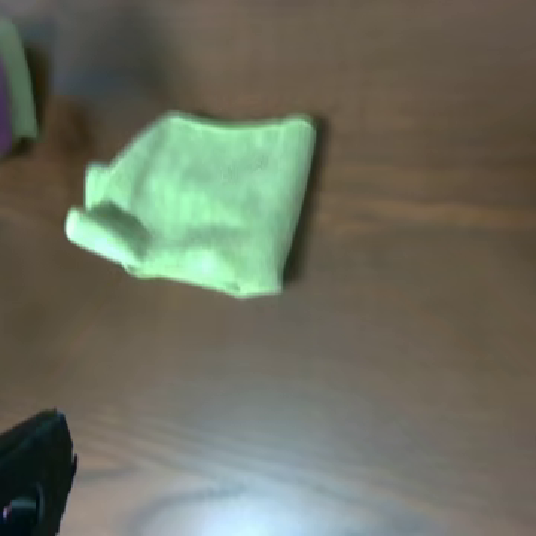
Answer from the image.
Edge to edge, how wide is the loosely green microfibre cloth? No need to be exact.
6 inches

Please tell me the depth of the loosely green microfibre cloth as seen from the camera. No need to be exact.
14 inches

